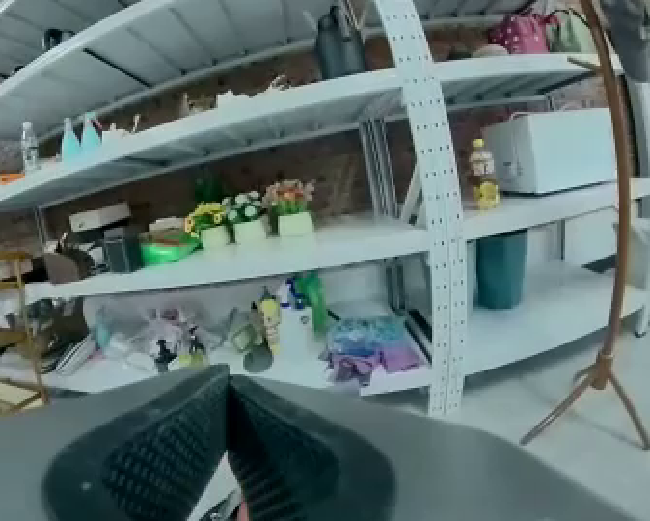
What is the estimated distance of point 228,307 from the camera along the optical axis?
4.808ft

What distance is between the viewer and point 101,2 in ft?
2.506

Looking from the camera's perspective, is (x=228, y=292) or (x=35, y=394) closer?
(x=35, y=394)

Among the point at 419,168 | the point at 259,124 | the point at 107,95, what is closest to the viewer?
the point at 419,168

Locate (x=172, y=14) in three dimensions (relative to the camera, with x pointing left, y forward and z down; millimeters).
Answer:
(434, 650, -790)

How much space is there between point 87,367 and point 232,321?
2.312ft

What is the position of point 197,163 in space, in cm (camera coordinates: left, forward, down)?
(59.2, 124.8, -46.8)

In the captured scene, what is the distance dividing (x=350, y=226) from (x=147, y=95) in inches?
46.58

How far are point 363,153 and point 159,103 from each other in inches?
42.03

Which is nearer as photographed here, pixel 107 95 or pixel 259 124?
pixel 259 124

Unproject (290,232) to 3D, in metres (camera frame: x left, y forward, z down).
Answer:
(0.119, 1.018, -0.097)

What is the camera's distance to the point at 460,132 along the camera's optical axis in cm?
136.0

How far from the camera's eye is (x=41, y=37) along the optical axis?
2.464 ft

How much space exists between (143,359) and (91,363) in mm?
314

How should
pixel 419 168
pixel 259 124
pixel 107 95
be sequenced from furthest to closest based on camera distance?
pixel 107 95 → pixel 259 124 → pixel 419 168

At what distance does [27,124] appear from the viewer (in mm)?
645

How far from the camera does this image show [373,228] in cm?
94.7

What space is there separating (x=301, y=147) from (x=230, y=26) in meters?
0.621

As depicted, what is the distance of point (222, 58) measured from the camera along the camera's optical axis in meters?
1.096

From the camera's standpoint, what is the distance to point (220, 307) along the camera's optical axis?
1465mm

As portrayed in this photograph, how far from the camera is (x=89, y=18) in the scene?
32.35 inches

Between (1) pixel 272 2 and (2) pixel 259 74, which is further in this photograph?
(2) pixel 259 74

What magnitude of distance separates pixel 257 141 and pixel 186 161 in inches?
14.38
